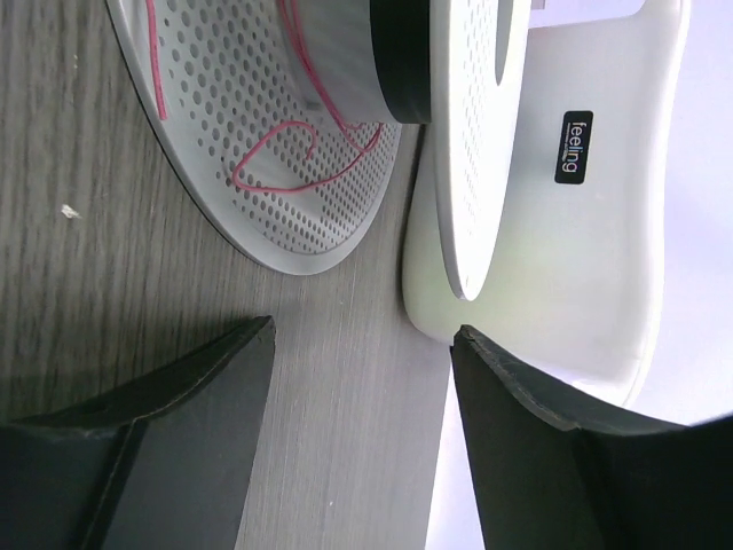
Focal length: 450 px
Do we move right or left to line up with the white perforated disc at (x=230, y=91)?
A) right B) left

B) left

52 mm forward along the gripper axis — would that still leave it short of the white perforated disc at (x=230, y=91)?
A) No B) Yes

A) No

